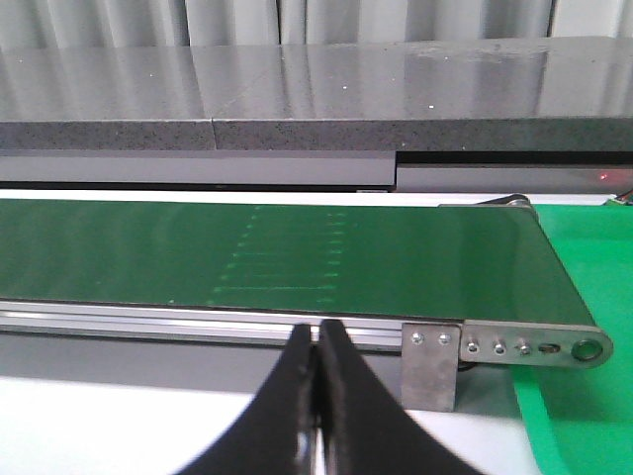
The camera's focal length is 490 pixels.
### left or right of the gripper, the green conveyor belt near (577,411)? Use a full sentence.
In this image, the green conveyor belt near (577,411) sits on the gripper's right.

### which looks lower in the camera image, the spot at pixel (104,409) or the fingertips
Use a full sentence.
The spot at pixel (104,409) is lower in the camera image.

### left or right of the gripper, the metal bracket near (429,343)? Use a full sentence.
In this image, the metal bracket near (429,343) sits on the gripper's right.

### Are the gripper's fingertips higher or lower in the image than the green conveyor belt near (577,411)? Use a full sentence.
In the image, the gripper's fingertips appear higher than the green conveyor belt near (577,411).

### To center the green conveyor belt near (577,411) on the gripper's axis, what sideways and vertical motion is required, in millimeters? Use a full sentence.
The alignment correction needed for the green conveyor belt near (577,411) in the tool frame is 162 millimeters to the right and 147 millimeters down.

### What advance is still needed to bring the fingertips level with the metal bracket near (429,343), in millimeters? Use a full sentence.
Looking down the gripper's axis, the fingertips are behind the metal bracket near (429,343) by 153 millimeters.

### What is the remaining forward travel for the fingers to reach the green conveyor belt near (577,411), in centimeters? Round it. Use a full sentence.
Along the gripper's pointing direction, the green conveyor belt near (577,411) lies ahead of the fingertips by 15 centimeters.

